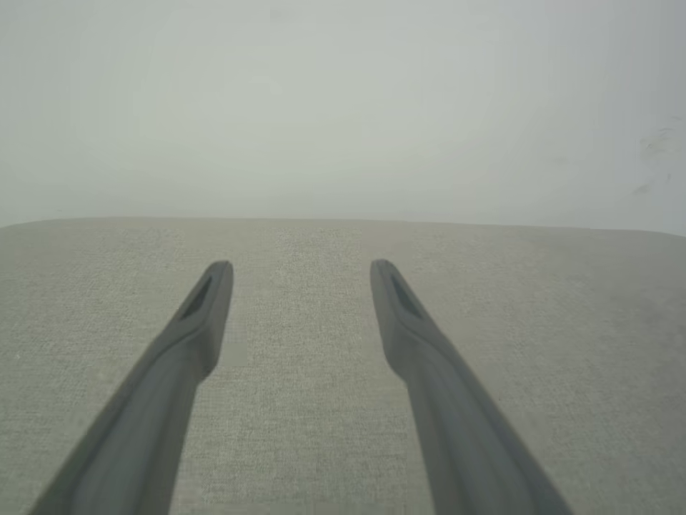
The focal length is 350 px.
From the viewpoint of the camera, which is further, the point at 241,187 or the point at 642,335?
the point at 241,187

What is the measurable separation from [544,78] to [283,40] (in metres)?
0.437

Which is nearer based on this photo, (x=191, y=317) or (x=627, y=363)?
(x=191, y=317)

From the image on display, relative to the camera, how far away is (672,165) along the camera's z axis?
2.375 ft

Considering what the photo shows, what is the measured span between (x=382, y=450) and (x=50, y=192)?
2.309 ft

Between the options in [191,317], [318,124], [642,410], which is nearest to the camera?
[191,317]

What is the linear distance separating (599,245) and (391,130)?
0.348 m

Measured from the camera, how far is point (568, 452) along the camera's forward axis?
0.230 m

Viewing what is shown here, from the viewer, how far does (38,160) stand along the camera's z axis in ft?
1.821

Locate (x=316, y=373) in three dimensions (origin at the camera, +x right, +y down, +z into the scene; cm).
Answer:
(-1.9, 8.2, 25.5)

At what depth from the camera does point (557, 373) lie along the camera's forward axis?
11.05 inches

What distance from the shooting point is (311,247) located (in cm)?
41.0

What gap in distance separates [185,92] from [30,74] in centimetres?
24.1

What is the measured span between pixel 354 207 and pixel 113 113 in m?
0.441

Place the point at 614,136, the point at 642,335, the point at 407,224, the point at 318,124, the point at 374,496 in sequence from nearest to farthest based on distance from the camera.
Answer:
the point at 374,496 < the point at 642,335 < the point at 407,224 < the point at 318,124 < the point at 614,136

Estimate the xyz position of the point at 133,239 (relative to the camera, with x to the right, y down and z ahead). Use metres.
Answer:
(-0.247, -0.022, 0.397)

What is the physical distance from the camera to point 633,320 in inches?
13.73

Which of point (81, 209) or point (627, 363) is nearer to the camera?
point (627, 363)

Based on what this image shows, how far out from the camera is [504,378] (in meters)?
0.272

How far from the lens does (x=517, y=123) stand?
636 mm

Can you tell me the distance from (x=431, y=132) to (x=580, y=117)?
272 millimetres

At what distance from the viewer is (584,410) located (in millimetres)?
257

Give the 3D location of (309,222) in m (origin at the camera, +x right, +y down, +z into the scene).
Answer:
(-0.046, -0.049, 0.479)
